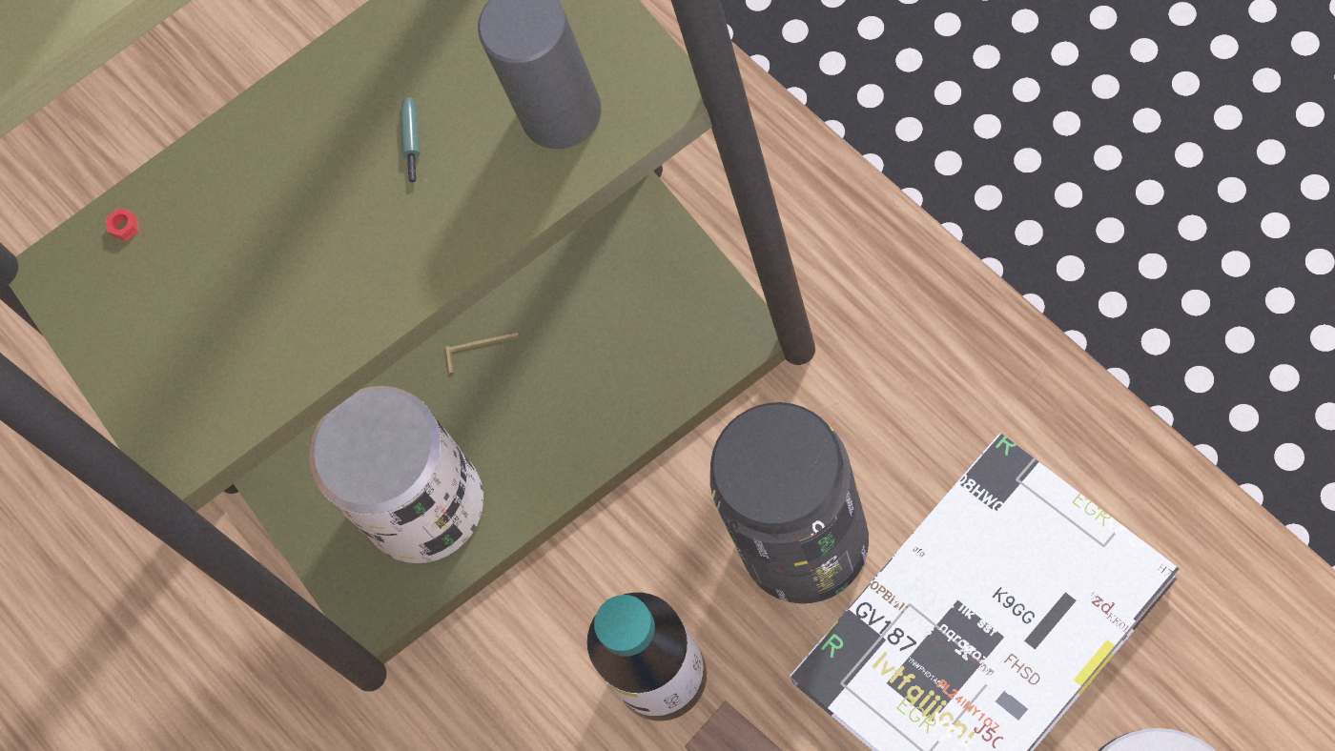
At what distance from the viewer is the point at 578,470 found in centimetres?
132.2

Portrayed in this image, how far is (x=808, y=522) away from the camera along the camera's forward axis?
1.156 meters

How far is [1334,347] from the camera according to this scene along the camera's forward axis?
1930mm

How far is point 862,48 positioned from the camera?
2.101 m

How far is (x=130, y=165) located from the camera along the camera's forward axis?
1.464m

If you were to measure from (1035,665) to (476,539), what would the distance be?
33.1cm

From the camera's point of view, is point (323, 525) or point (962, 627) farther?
point (323, 525)

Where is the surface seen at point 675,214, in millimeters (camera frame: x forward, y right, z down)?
(1369, 5, -98)

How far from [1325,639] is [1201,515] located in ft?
0.317

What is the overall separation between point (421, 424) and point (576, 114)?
0.271m

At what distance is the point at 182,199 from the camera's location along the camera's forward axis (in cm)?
106.6

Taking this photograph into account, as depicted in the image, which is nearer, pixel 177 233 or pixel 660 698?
pixel 177 233

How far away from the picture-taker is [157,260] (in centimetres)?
105.7

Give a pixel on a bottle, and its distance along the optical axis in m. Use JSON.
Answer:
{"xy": [646, 656], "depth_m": 1.186}

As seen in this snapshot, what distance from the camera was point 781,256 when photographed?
1.196m

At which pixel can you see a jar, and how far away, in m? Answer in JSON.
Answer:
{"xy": [790, 502], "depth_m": 1.153}

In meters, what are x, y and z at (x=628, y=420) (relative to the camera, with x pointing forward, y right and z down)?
(1.328, -0.023, 0.027)

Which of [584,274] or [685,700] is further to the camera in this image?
[584,274]

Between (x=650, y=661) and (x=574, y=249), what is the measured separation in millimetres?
297
